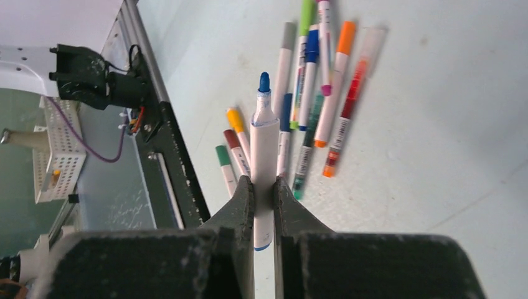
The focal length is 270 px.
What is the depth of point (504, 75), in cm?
18.3
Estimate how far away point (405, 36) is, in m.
0.23
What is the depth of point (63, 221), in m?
0.82
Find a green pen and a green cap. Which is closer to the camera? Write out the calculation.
Green pen: pixel (303, 37), depth ≈ 28.5 cm
Green cap: pixel (220, 149), depth ≈ 36.5 cm
Compare the depths: 28.5 < 36.5
Closer to the camera: green pen
